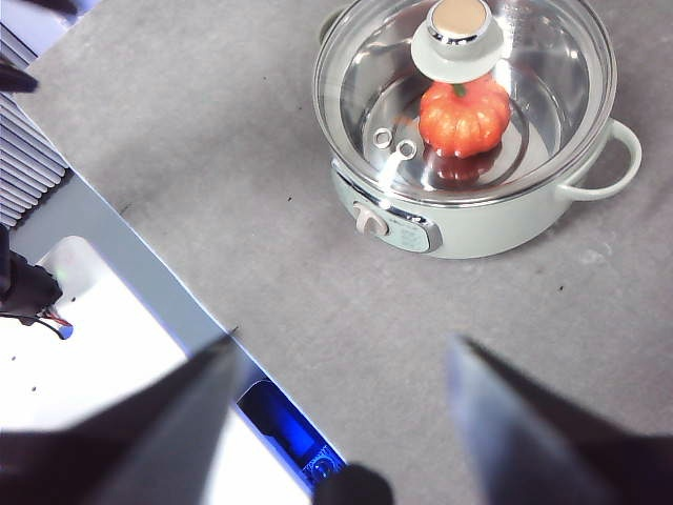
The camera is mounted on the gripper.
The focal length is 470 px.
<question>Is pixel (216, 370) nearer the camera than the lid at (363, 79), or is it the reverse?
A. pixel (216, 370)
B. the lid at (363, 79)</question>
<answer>A.</answer>
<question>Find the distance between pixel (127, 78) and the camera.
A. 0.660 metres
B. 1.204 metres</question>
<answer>A.</answer>
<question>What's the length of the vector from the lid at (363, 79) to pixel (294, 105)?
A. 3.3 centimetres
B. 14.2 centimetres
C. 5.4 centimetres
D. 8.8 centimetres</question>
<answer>B.</answer>
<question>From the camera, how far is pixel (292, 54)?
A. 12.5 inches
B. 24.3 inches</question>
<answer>B.</answer>
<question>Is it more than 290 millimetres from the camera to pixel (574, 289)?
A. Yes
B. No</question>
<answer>A.</answer>
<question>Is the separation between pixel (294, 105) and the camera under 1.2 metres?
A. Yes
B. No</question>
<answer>A.</answer>
